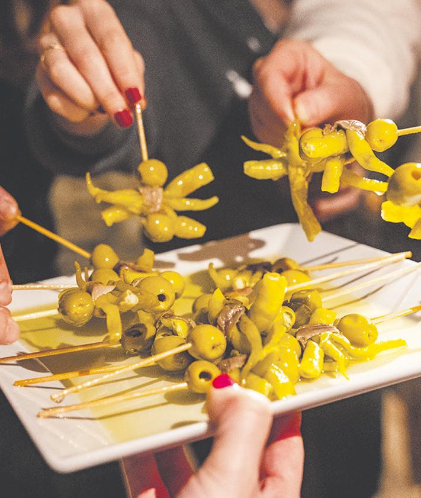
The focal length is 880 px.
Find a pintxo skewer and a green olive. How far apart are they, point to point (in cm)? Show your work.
Pintxo skewer: pixel (54, 237), depth ~ 54.5 cm
Green olive: pixel (358, 329), depth ~ 45.7 cm
Offset in the image plane ~ 18.1 cm
Depth offset = 54.5 - 45.7 = 8.8 cm
Distance = sqrt(offset in the image plane**2 + depth offset**2) = sqrt(18.1**2 + 8.8**2) = 20.1 cm
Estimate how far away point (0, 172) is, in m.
0.740
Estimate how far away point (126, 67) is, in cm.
54.6
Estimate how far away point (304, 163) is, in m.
0.508
